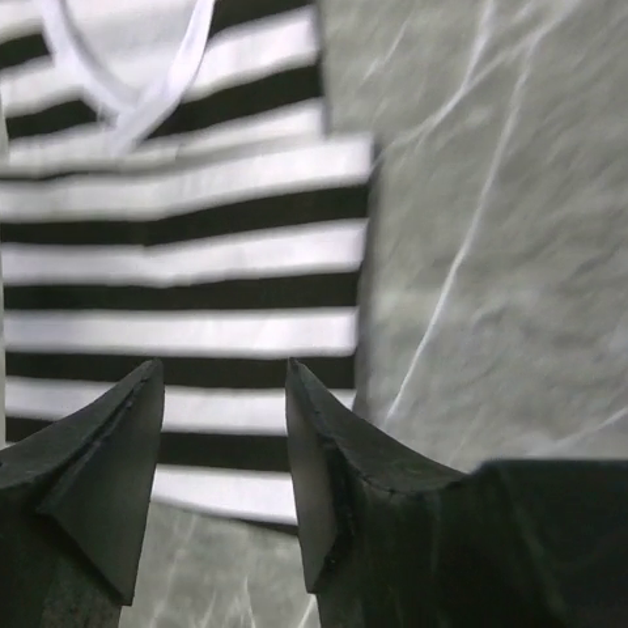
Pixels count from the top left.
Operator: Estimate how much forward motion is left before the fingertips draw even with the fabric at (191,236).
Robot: 4.8in.
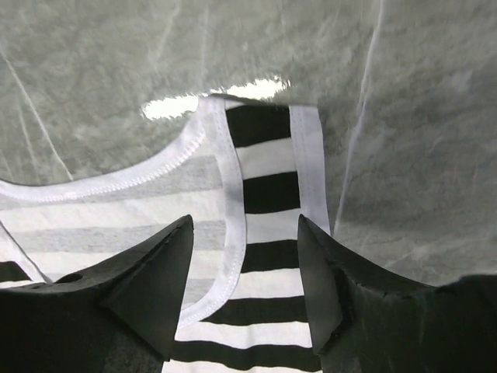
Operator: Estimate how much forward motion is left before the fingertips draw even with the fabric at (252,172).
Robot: 0.9in.
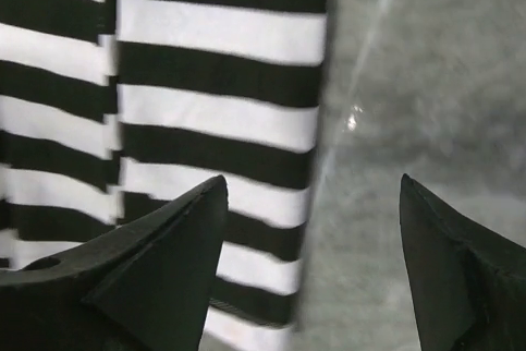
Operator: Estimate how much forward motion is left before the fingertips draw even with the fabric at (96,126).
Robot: 2.2in.
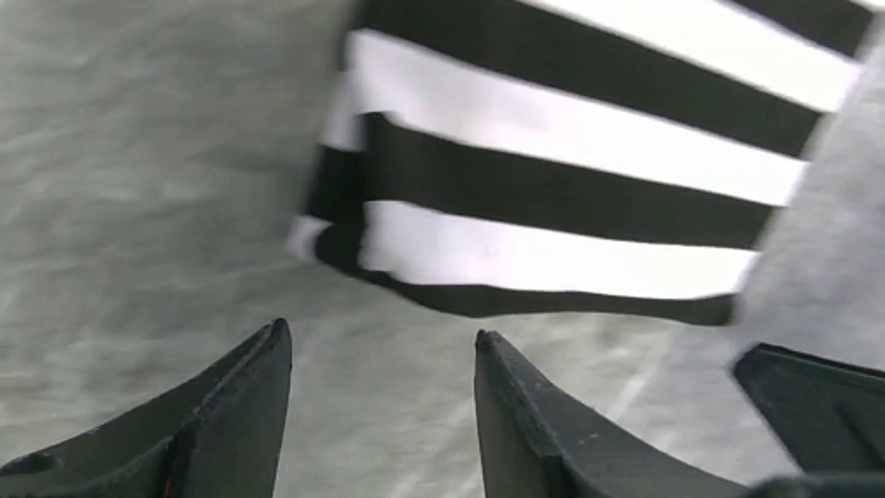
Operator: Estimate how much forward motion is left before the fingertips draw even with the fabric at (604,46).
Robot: 3.6in.
